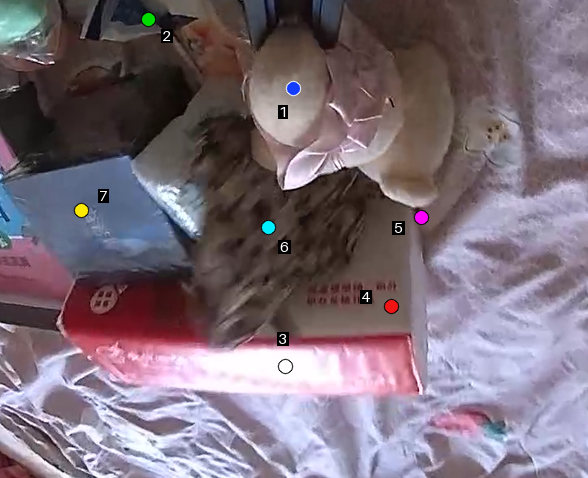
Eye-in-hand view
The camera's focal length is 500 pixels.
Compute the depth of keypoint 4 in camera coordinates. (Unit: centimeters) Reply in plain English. The distance between the camera and keypoint 4 comes out to 20.0 cm.
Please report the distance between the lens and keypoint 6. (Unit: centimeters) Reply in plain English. The distance between the camera and keypoint 6 comes out to 17.7 cm.
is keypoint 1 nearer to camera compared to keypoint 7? Yes
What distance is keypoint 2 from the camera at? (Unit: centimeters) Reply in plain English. Looking through the camera, keypoint 2 is about 18.2 cm away.
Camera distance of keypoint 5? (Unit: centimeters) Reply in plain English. Keypoint 5 appears at a camera distance of 24.8 cm.
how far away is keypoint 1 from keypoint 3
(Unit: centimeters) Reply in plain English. The straight-line distance between keypoint 3 and keypoint 1 is 14.6 cm.
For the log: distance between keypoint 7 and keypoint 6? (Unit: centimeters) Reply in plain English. The vector from keypoint 7 to keypoint 6 has a length of 8.7 cm.
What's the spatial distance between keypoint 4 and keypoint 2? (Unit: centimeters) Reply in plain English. The estimated distance from keypoint 2 to keypoint 4 is 15.3 cm.
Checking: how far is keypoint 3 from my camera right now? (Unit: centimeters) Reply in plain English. In camera coordinates, keypoint 3 has a depth of 22.5 cm.
